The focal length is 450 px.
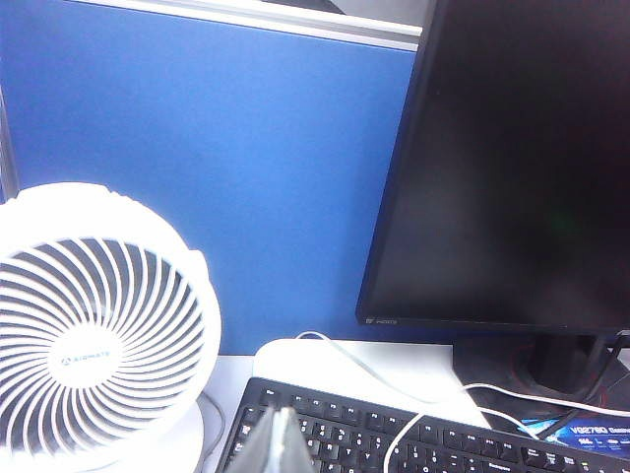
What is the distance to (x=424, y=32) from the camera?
32.0 centimetres

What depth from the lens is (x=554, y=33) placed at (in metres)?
0.33

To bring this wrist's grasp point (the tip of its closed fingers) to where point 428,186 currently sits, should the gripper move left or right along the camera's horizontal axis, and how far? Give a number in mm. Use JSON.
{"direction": "right", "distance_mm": 98}

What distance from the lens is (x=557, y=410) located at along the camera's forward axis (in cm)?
55.2

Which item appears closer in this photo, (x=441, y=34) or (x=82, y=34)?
(x=441, y=34)

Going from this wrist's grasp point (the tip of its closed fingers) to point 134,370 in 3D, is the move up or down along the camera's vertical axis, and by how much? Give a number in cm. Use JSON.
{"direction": "down", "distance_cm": 5.9}

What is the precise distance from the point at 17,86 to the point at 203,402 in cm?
41.1

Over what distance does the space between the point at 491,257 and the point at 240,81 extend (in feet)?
1.03

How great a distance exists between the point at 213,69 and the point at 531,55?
301 millimetres

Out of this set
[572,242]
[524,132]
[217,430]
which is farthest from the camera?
[217,430]

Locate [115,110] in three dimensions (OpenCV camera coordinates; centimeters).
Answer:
(-21.6, -13.2, 46.8)

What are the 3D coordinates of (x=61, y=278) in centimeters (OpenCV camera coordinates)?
(-17.2, 2.7, 29.5)

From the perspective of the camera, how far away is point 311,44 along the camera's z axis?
0.47 metres

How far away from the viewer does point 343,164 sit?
1.741 feet

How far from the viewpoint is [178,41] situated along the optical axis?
449 millimetres

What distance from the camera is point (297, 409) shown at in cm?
47.0

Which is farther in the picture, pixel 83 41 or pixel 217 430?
pixel 217 430

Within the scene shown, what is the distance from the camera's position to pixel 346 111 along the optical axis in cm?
50.4

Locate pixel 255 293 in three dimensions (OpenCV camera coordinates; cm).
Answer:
(-9.1, 7.4, 59.5)

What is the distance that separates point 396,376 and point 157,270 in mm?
373

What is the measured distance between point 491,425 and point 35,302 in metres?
0.49

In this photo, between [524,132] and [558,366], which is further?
[558,366]

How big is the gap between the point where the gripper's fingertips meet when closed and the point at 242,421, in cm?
39.2

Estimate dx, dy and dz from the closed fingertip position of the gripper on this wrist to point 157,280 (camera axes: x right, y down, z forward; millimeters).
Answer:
(-111, -7, 229)

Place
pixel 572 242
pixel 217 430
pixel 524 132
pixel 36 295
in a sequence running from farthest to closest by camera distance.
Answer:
pixel 217 430, pixel 572 242, pixel 524 132, pixel 36 295

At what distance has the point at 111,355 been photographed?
1.031ft

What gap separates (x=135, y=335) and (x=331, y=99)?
31.7 centimetres
